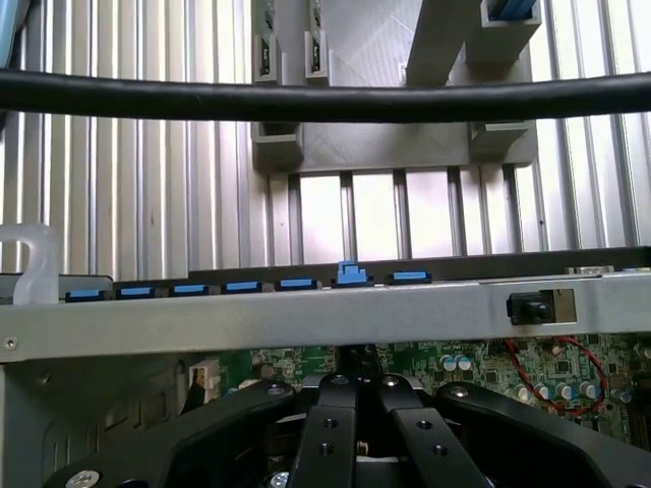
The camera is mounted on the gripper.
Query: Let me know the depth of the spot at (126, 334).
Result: 12.4 centimetres.
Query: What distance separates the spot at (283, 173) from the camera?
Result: 29.9 centimetres.
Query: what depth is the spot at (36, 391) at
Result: 14.2 centimetres.
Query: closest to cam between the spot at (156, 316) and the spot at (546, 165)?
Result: The spot at (156, 316).
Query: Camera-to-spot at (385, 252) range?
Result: 29.0 centimetres.
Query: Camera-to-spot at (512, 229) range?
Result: 28.7 centimetres.
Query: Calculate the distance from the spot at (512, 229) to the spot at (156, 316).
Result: 25.1 centimetres.
